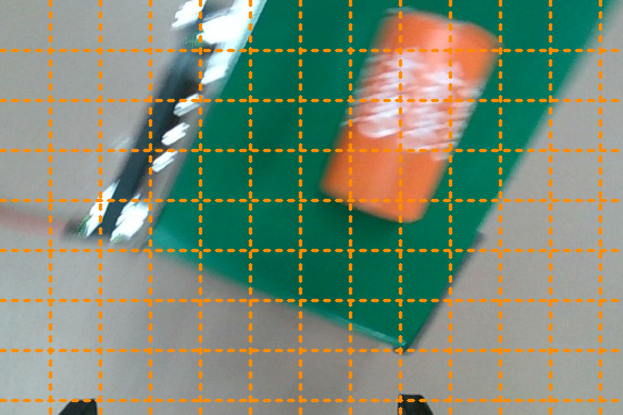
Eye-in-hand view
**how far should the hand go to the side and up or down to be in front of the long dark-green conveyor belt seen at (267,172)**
right 0.2 centimeters, then up 7.6 centimeters

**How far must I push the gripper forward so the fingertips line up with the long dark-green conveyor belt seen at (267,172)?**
about 8.2 centimeters

